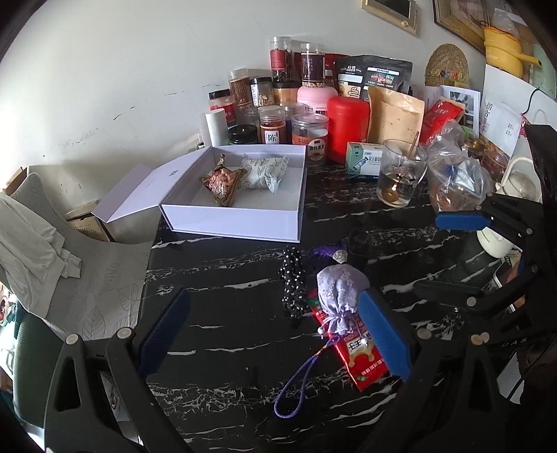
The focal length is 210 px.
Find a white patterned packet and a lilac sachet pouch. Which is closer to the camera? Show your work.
White patterned packet: pixel (264, 171), depth ~ 43.8 cm
Lilac sachet pouch: pixel (339, 296), depth ~ 23.5 cm
Depths: 23.5 < 43.8
Answer: lilac sachet pouch
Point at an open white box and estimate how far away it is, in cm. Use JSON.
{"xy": [237, 222], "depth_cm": 35.9}
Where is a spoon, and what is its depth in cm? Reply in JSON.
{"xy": [400, 174], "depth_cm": 35.9}
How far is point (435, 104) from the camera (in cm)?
46.9
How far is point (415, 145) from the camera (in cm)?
40.8
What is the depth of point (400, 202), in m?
0.41
